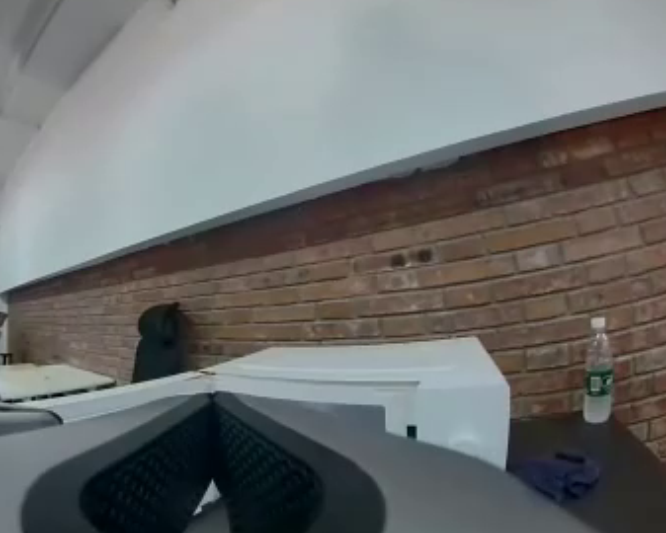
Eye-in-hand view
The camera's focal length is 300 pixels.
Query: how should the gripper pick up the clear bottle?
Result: Grip it gently around the middle and keep it upright so the plastic doesn't get crushed.
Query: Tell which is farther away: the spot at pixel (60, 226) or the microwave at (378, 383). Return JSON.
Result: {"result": "spot at pixel (60, 226)"}
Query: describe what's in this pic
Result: A wrist camera view over dark gripper fingers shows a white microwave, a plastic bottle and a dark blue cloth on a dark surface, with a brick wall and a black chair behind.
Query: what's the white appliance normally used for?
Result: It's a microwave, normally used for heating up food and drinks.
